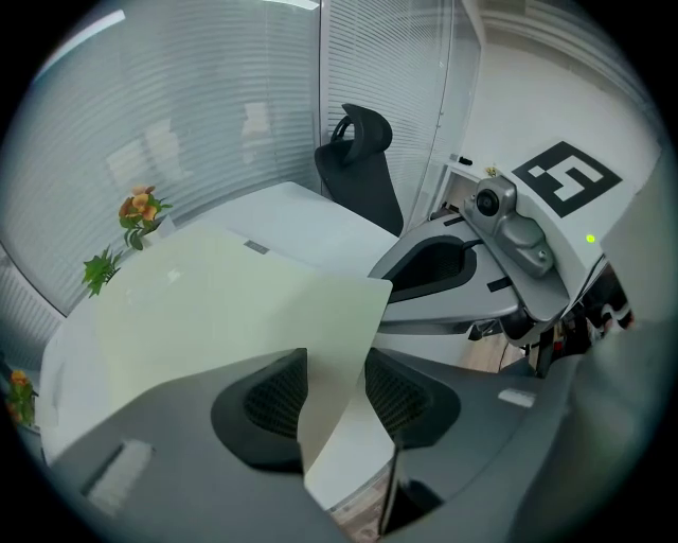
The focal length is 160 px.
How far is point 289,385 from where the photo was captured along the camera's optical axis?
0.239 ft

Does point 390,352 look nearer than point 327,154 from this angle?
Yes

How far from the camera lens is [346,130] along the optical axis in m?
0.443

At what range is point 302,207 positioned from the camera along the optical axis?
356 millimetres

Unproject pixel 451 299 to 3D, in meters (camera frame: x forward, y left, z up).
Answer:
(0.080, -0.065, -0.017)

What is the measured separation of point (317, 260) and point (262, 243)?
109 millimetres

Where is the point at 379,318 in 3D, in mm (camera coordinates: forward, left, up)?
(104, -28, -33)

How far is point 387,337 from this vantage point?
17.4 centimetres

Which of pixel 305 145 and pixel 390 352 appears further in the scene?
pixel 305 145

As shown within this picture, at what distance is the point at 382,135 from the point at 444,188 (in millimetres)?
1269

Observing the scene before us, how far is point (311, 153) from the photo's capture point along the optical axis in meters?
0.481

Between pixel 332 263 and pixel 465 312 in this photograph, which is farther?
pixel 332 263

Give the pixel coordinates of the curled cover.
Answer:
[211, 307]

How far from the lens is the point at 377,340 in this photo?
171 millimetres

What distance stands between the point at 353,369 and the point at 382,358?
2.8 centimetres

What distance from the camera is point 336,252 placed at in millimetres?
262

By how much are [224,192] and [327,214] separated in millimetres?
324

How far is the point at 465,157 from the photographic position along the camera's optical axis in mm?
1135
